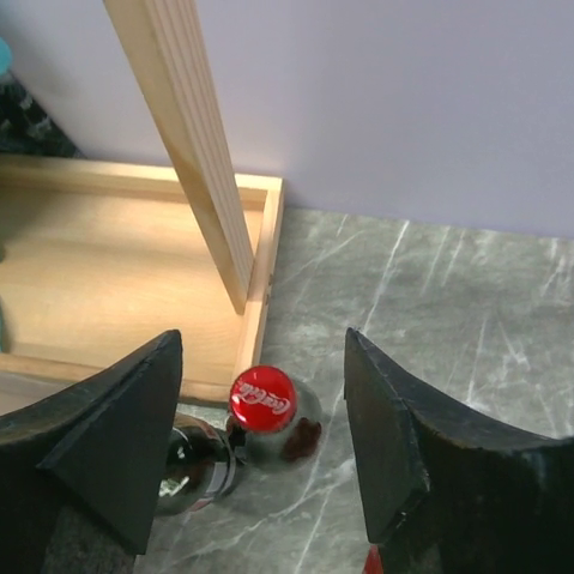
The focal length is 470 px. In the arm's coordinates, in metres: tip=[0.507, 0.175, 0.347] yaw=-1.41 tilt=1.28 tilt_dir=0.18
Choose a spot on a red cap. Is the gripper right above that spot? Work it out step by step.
Red cap: pixel (264, 399)
Going straight down, the gripper lands at: (272, 375)
Error right in the image ≈ -0.004 m
Error up in the image ≈ -0.010 m
Image right, in the arm's axes = (cos(yaw), sin(yaw)) = (cos(-1.41), sin(-1.41)) = (0.160, -0.987)
Image up, in the arm's axes = (-sin(yaw), cos(yaw)) = (0.987, 0.160)
Move = error right · image right + error up · image up = -0.004 · (0.160, -0.987) + (-0.010) · (0.987, 0.160) = (-0.011, 0.002) m
Target = tip + move = (0.507, 0.175) + (-0.011, 0.002) = (0.496, 0.177) m
Distance to move = √((-0.011)² + 0.002²) = 0.011 m
Lined up (within 0.02 m)? 0.011 < 0.02, so yes
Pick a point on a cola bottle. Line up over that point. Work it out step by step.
Cola bottle: pixel (200, 469)
Going straight down, the gripper lands at: (272, 375)
Error right in the image ≈ -0.048 m
Error up in the image ≈ -0.033 m
Image right, in the arm's axes = (cos(yaw), sin(yaw)) = (cos(-1.41), sin(-1.41)) = (0.160, -0.987)
Image up, in the arm's axes = (-sin(yaw), cos(yaw)) = (0.987, 0.160)
Move = error right · image right + error up · image up = -0.048 · (0.160, -0.987) + (-0.033) · (0.987, 0.160) = (-0.040, 0.042) m
Target = tip + move = (0.507, 0.175) + (-0.040, 0.042) = (0.467, 0.217) m
Distance to move = √((-0.040)² + 0.042²) = 0.058 m
Lined up before the move (within 0.02 m)? 0.058 ≥ 0.02, so no
